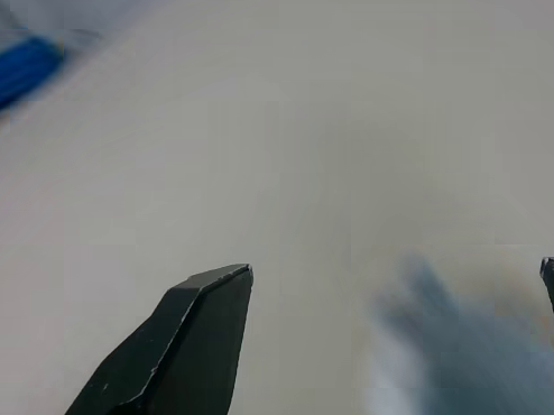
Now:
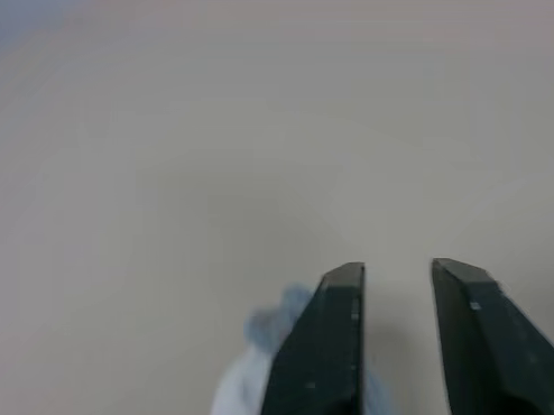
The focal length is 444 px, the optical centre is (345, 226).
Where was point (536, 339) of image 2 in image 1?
on the gripper
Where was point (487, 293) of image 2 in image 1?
on the gripper
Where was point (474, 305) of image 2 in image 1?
on the gripper
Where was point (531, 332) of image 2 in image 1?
on the gripper
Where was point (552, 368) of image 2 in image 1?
on the gripper
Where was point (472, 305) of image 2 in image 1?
on the gripper
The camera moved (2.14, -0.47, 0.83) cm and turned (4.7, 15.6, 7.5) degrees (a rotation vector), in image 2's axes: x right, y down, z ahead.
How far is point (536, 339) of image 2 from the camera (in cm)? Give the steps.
In image 1: it moves with the camera, so can't triangulate
Depth ≈ 6.8 cm
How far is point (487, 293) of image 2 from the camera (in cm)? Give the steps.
In image 1: it moves with the camera, so can't triangulate
Depth ≈ 7.7 cm
